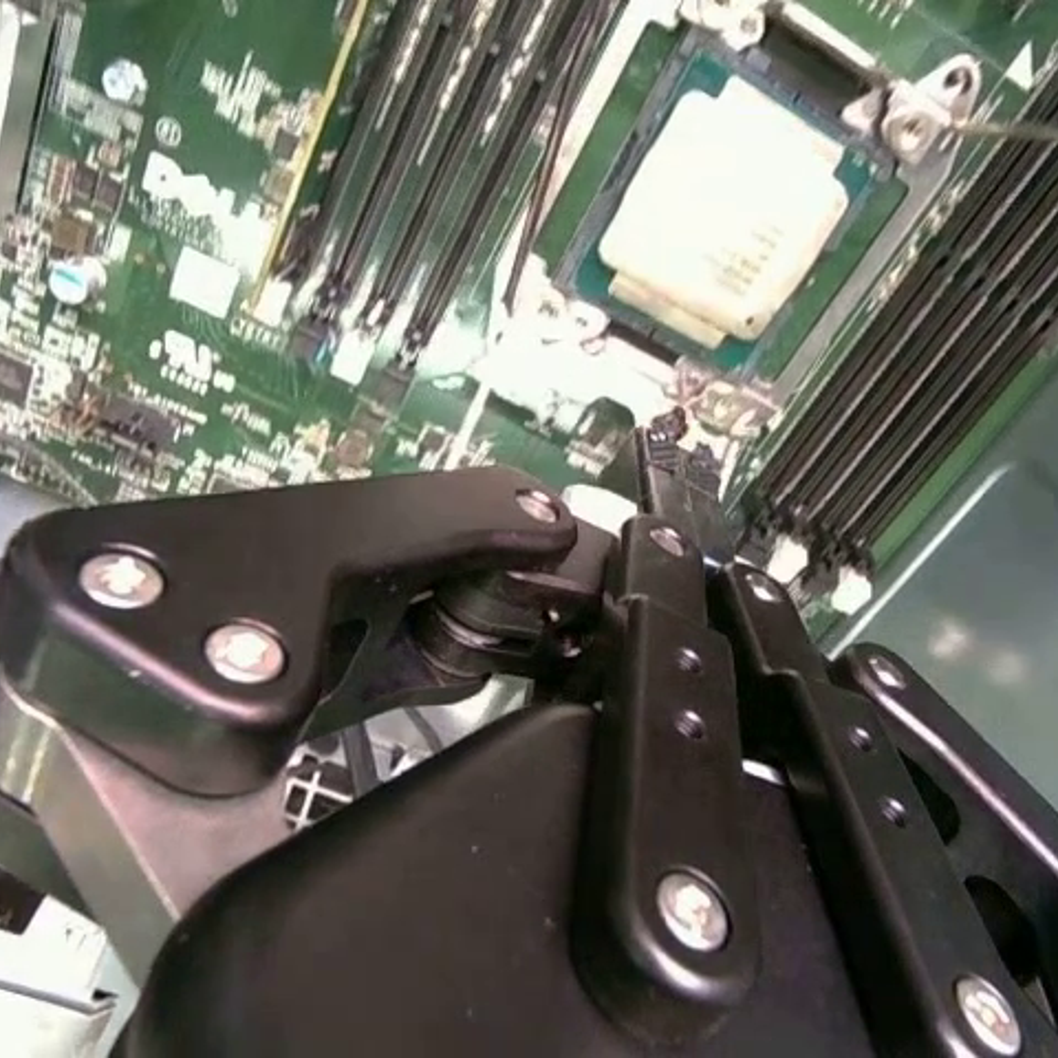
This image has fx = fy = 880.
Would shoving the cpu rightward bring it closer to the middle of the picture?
no

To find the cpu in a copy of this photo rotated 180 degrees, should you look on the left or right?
left

